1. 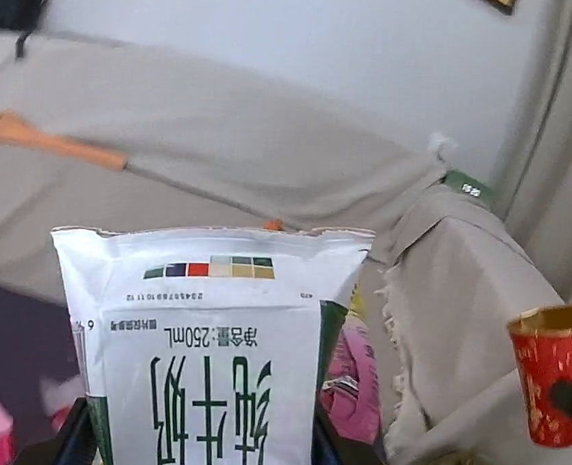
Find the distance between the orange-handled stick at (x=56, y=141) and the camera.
89.1 cm
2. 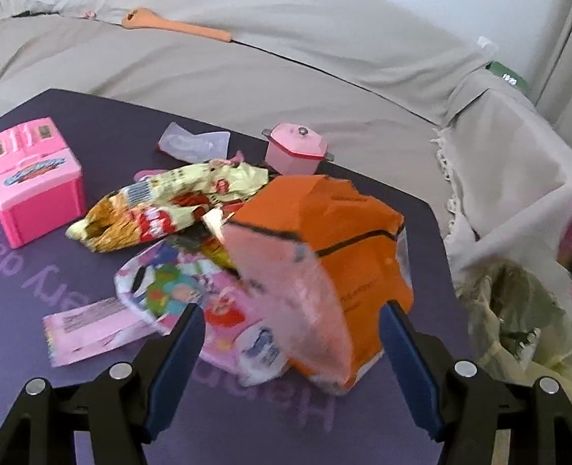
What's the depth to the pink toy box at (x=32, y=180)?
16.3 cm
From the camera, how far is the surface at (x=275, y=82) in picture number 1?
106.0 cm
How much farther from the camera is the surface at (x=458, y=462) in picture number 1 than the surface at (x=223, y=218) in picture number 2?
21.6 cm
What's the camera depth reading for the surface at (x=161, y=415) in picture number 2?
6.5 cm
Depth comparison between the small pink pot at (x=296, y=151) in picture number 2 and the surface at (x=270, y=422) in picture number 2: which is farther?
the small pink pot at (x=296, y=151) in picture number 2
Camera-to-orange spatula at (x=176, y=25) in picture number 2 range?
77.1 cm
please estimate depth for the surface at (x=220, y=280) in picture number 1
9.4 cm
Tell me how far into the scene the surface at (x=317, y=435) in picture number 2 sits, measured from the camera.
15.4 cm
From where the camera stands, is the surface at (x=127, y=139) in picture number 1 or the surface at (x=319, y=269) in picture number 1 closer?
the surface at (x=319, y=269) in picture number 1
